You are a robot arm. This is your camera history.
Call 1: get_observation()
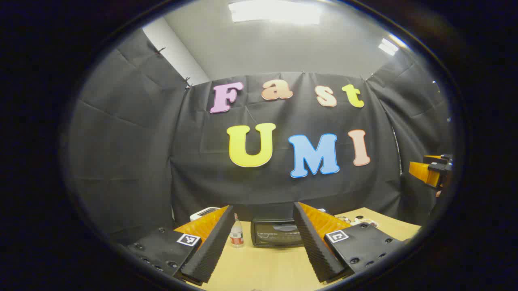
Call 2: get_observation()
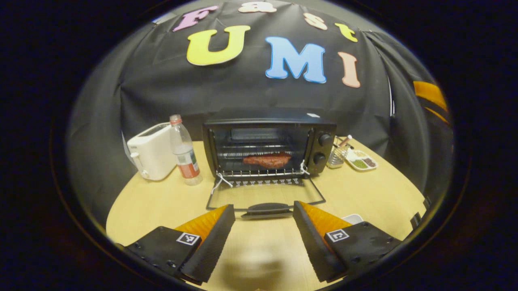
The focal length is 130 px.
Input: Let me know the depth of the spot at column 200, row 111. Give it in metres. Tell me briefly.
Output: About 0.593 meters from the camera.
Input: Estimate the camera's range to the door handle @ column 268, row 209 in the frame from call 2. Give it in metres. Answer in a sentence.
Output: The camera is 0.256 meters from the door handle @ column 268, row 209 in the frame from call 2.
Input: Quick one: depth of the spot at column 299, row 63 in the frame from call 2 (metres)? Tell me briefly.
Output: About 0.528 meters from the camera.
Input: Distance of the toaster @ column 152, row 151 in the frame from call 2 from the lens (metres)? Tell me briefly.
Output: 0.312 meters from the camera.
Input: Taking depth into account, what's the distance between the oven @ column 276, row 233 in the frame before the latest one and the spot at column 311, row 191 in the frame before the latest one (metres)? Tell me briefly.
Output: 0.449 meters or so.
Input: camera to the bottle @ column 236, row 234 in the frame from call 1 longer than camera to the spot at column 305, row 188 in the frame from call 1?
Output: No.
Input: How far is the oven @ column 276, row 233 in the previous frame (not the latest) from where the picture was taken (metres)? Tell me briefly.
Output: Looks like 0.442 meters.
